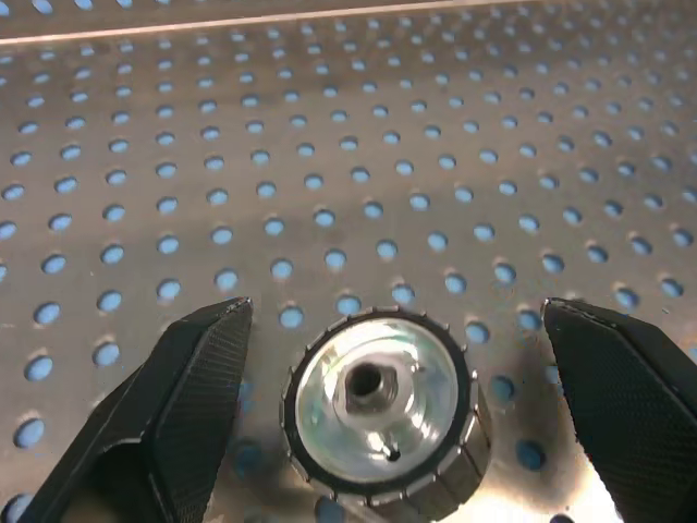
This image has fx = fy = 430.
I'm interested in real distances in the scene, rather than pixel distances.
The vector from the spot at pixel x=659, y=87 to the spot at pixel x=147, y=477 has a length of 9 inches.
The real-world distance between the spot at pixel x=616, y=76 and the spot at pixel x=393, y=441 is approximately 7 inches.
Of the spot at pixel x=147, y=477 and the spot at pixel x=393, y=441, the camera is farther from the spot at pixel x=393, y=441.
